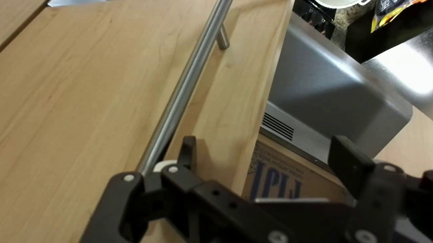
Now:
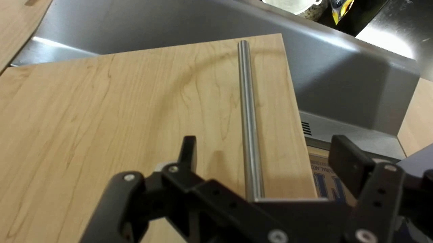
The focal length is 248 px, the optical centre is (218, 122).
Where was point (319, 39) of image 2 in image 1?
[329, 62]
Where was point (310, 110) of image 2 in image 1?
[298, 117]
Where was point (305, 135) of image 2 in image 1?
[284, 138]
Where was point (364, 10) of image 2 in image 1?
[404, 27]
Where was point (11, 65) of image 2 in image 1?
[48, 5]
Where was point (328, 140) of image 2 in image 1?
[305, 149]
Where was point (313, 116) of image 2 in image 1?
[298, 123]
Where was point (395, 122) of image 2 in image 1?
[372, 151]
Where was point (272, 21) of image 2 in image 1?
[292, 32]
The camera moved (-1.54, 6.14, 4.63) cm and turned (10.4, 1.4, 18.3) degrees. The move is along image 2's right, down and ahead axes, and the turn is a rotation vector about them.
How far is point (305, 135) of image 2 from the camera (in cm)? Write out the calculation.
Same point in image 1: (284, 138)
Lens distortion: small
Without the rotation = (284, 138) rotated by (-10.4, -1.4, -18.3) degrees = (288, 162)
Disparity in y = 162 − 135 = 27 px
Pixels from centre = 162 − 122 = 40 px
Depth = (focal length × move down − pixels from centre × move ahead) / disparity = (248 × 6.14 − 40 × 4.63) / 27 = (1522.72 − 185.2) / 27 = 1337.52 / 27 = 49.5 cm
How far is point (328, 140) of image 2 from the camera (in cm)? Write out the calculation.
Same point in image 1: (305, 149)
Lens distortion: small
Without the rotation = (305, 149) rotated by (-10.4, -1.4, -18.3) degrees = (312, 166)
Disparity in y = 166 − 140 = 26 px
Pixels from centre = 166 − 122 = 44 px
Depth = (focal length × move down − pixels from centre × move ahead) / disparity = (248 × 6.14 − 44 × 4.63) / 26 = (1522.72 − 203.72) / 26 = 1319 / 26 = 50.7 cm
